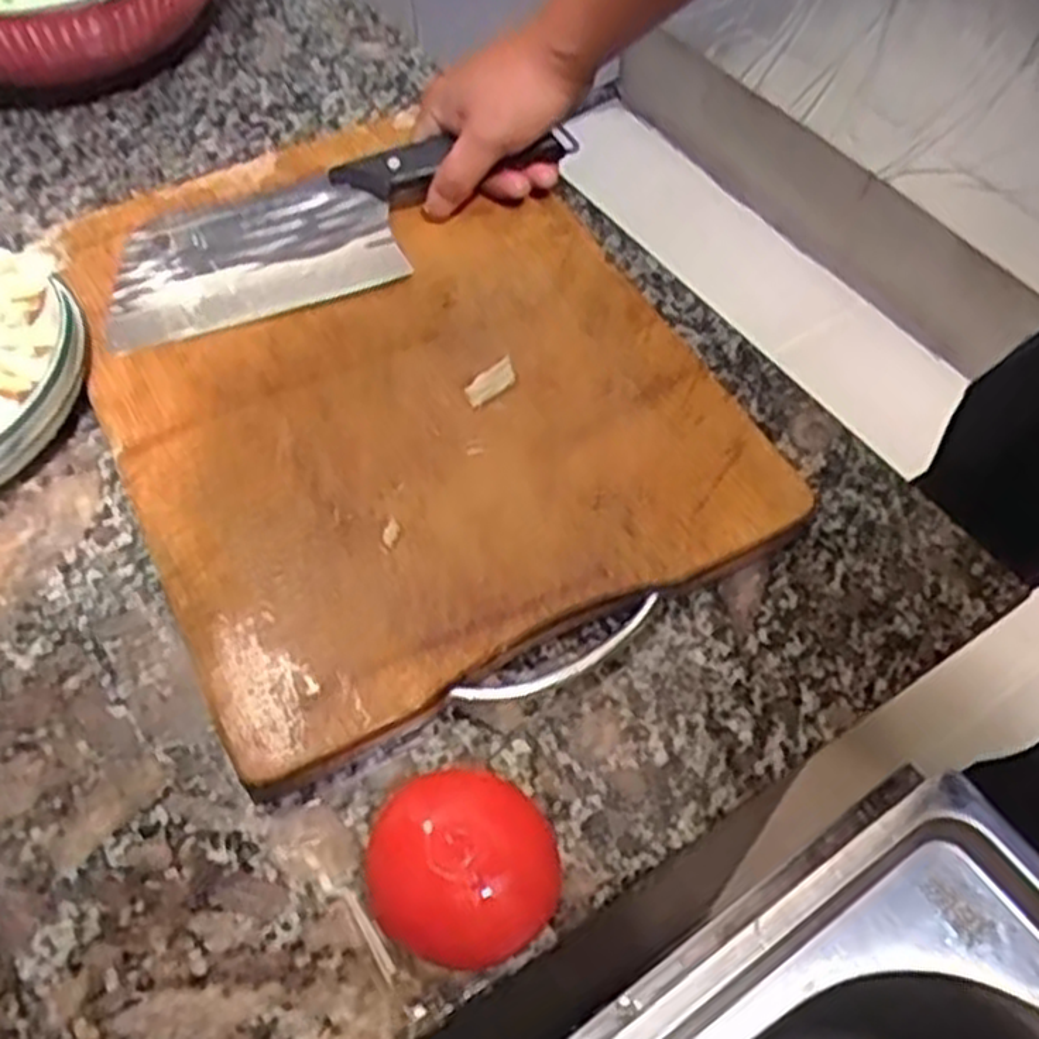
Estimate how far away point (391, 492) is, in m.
0.528
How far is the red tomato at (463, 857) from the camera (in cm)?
39.3
